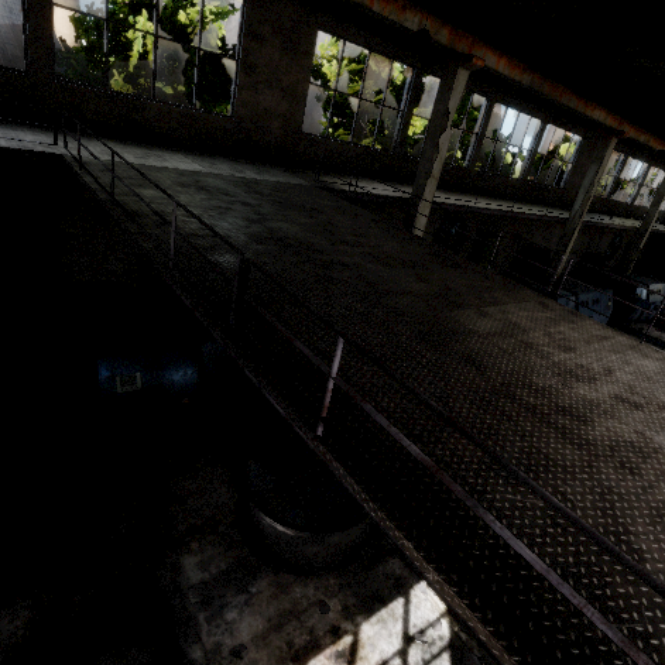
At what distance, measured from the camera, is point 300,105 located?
12320 millimetres

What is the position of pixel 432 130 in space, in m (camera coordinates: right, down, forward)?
(2.74, -5.47, 11.82)

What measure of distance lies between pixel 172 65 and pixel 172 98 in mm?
2172

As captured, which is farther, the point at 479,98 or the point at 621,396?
the point at 479,98

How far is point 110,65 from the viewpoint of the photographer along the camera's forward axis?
1438 cm

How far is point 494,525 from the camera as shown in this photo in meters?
1.75

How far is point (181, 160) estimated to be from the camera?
991 centimetres

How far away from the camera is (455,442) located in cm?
287

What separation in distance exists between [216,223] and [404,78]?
22239mm

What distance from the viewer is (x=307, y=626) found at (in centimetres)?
578

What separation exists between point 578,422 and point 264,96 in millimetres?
11346

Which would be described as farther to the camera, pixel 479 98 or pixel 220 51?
pixel 479 98

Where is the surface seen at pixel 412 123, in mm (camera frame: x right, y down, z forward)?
(3909, -10006, 20986)

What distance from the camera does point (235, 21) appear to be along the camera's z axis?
78005 mm

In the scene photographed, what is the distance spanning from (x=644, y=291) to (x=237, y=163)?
65.7ft

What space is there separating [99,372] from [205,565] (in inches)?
123

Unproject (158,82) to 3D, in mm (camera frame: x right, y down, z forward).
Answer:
(-5543, -8146, 15133)

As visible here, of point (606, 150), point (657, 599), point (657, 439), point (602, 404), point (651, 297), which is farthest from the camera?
point (651, 297)

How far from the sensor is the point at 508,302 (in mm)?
5791

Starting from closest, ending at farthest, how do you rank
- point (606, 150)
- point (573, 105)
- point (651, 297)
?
1. point (573, 105)
2. point (606, 150)
3. point (651, 297)

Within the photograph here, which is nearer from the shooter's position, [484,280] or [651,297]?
[484,280]

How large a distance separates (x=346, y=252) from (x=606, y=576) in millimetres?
4927

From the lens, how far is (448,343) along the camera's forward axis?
13.8 feet
